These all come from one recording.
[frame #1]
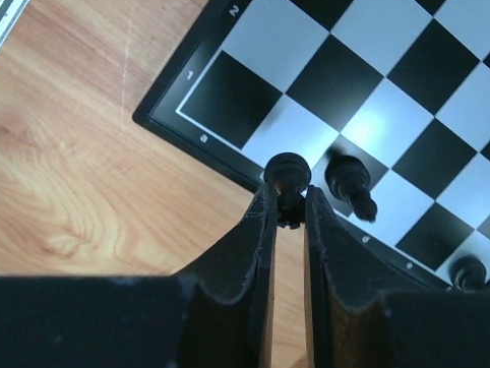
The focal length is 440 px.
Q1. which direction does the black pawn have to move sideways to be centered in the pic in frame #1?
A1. left

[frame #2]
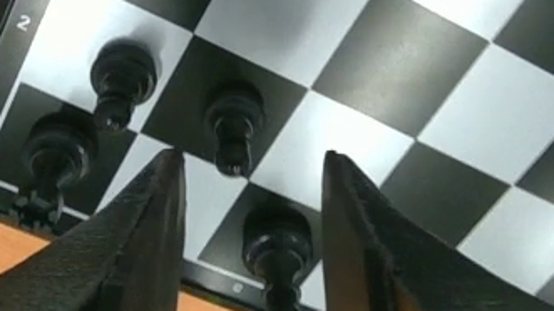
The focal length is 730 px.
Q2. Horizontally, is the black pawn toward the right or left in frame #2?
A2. left

